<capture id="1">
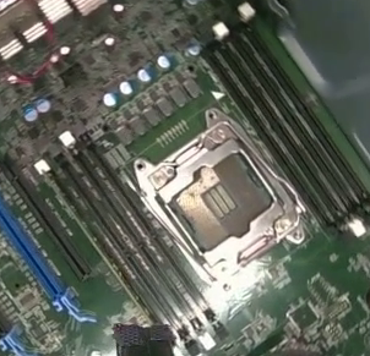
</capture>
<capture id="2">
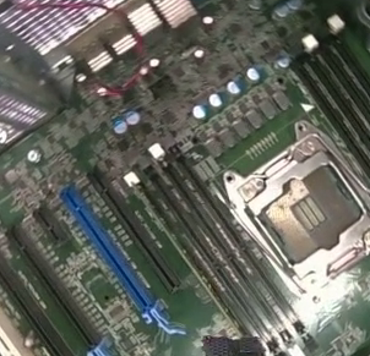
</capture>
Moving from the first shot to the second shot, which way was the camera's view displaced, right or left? left
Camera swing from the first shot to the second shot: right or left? left
